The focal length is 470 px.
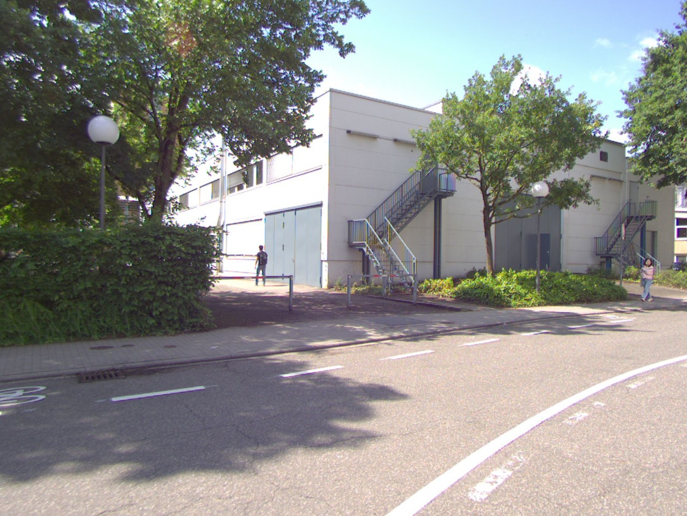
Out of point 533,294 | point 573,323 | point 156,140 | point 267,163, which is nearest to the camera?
point 573,323

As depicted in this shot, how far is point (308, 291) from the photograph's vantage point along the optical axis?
1673 centimetres

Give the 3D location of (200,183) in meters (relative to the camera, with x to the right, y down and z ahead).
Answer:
(-10.52, -5.28, 34.44)

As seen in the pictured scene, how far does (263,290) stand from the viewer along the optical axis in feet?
56.7

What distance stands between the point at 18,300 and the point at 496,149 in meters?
13.2

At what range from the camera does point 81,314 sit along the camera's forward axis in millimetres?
8163

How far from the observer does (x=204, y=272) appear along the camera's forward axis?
923 cm

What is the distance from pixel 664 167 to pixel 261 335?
2587 centimetres

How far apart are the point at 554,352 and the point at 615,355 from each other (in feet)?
2.78

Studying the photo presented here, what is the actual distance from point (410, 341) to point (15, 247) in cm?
691

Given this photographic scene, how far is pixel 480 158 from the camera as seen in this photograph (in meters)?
16.4

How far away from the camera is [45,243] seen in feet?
25.5

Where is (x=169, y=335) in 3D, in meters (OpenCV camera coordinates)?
(-3.10, 1.32, 8.33)

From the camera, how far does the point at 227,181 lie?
98.2 feet

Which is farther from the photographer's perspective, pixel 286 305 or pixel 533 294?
pixel 533 294

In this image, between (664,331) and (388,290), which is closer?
(664,331)

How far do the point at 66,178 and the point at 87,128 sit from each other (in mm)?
5950

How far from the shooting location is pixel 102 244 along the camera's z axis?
8238 millimetres

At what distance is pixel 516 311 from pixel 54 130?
1205 cm

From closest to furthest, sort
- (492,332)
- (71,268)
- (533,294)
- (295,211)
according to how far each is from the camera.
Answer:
(71,268) < (492,332) < (533,294) < (295,211)

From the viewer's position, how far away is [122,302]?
8407 millimetres

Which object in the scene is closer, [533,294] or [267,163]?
[533,294]

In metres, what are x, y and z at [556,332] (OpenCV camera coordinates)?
(4.27, 1.43, 9.75)
